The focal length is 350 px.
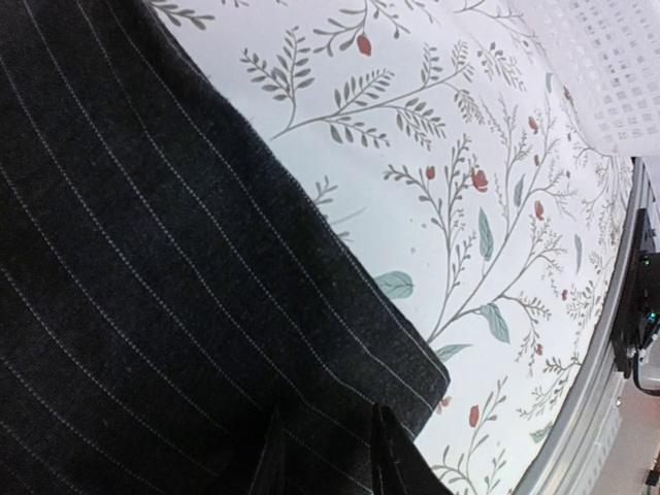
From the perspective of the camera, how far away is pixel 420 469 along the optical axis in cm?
6.1

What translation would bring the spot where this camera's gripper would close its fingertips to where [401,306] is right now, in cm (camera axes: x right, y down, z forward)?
(2.6, -2.9, 2.9)

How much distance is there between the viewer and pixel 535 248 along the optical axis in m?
0.169

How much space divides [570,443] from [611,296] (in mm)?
123

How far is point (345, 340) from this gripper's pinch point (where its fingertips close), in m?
0.025

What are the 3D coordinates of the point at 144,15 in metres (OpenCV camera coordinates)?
(-0.052, -0.065, 0.077)

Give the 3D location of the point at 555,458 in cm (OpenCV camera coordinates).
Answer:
(15.2, 14.4, 17.0)

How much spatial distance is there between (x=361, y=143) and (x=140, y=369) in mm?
100

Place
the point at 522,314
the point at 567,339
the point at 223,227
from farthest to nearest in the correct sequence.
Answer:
1. the point at 567,339
2. the point at 522,314
3. the point at 223,227

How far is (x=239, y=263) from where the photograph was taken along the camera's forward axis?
0.086 m

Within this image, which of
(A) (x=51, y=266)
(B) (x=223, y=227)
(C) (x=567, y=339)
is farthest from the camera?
(C) (x=567, y=339)

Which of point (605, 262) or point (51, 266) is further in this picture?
point (605, 262)

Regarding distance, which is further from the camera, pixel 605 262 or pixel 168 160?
pixel 605 262

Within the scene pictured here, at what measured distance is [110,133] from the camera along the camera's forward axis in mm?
72

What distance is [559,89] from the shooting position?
22.0 centimetres

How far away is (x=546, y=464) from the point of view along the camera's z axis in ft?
0.537

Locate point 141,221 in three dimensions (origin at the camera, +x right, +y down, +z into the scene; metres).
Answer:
(-0.043, -0.005, 0.075)

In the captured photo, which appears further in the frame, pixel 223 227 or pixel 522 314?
pixel 522 314

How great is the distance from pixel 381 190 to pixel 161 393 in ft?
0.314

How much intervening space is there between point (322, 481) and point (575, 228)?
0.217m

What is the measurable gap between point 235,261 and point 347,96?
0.249 feet

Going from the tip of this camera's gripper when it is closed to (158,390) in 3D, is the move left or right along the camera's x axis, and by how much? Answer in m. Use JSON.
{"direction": "left", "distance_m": 0.041}

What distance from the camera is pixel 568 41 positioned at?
197 millimetres

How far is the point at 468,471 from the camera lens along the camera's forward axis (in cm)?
13.2

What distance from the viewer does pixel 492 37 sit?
0.593 ft

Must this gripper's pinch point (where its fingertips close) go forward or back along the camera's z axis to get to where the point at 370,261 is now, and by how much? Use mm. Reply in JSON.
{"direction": "forward", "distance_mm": 25}

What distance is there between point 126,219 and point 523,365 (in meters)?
0.182
